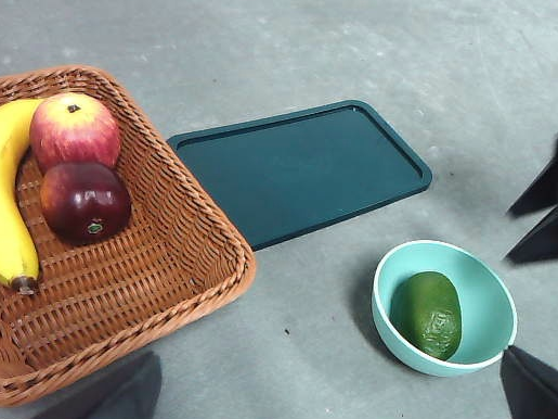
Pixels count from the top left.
1. If the photo is rotated 180 degrees, on which side of the avocado does the dark maroon fruit @ column 85, row 199 appear, left or right?
Right.
2. Turn this photo upside down. Is the gripper then to the right or left of the red apple?
Left.
3. If horizontal pixel positions are counted from the image's left edge, is the avocado's value smaller or larger than the gripper's?
Larger.
4. Suppose a robot must pull the red apple, not push it, so it ends up further off-centre in the image. Which side of the red apple should the gripper hold, right or left?
Left.
